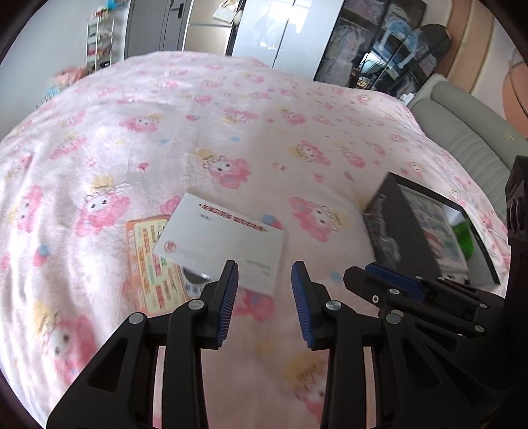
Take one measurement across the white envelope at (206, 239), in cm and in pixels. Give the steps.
True span: about 14.0 cm
Opposite edges: (166, 223), (278, 269)
Span in the image = sqrt((278 - 166)^2 + (269 - 223)^2) = 121 px
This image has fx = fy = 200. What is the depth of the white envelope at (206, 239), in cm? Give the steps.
Distance from the camera = focal length * true span / span in the image = 200 * 14.0 / 121 = 23.1 cm
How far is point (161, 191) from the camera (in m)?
0.24
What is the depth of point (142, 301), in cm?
15.8
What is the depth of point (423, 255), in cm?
19.7
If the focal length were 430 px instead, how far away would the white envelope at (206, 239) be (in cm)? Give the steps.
Distance from the camera = focal length * true span / span in the image = 430 * 14.0 / 121 = 49.8 cm
